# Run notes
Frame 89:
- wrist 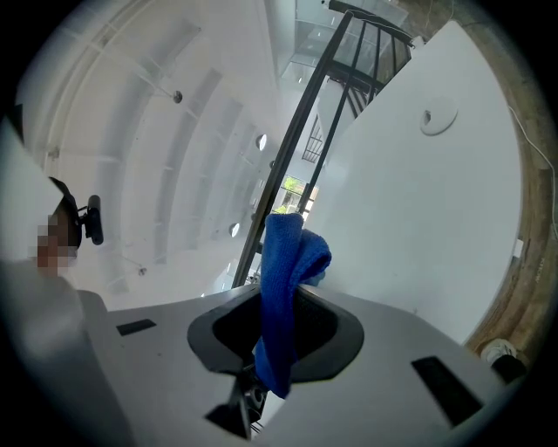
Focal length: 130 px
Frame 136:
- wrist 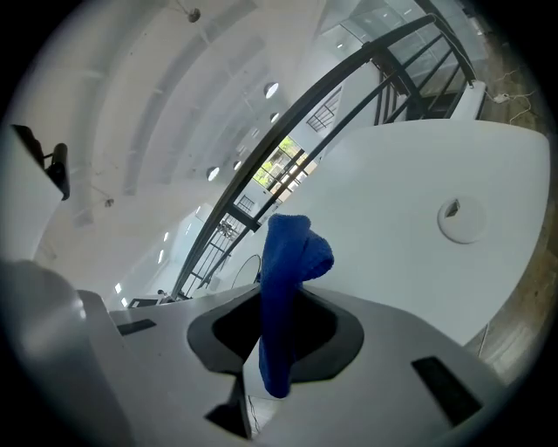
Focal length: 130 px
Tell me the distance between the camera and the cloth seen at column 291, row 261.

92 millimeters.

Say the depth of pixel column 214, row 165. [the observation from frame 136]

Around 5307 millimeters.

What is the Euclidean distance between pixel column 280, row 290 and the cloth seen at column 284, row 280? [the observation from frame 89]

Roughly 8 millimeters.

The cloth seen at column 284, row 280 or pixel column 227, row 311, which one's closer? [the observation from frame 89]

pixel column 227, row 311

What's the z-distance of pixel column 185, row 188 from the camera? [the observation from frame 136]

Looks like 4563 millimeters.

